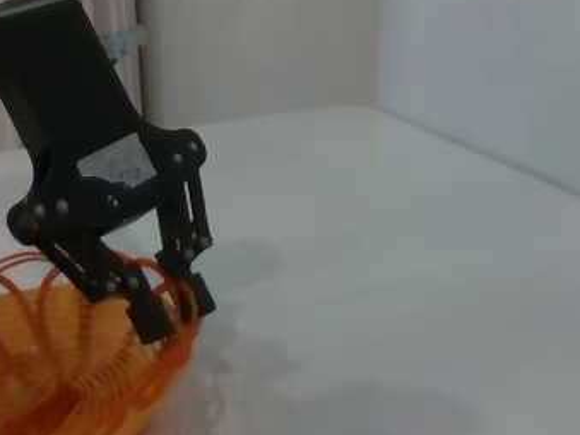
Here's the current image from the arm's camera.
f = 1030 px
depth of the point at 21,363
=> The point at 21,363 sits about 0.434 metres away.
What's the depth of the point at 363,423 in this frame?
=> Its depth is about 0.414 metres.
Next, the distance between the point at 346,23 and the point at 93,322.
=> approx 0.847 metres
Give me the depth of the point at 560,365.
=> It's about 0.460 metres away.
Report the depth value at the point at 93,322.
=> Close to 0.434 metres.
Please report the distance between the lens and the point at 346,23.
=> Somewhere near 1.223 metres.
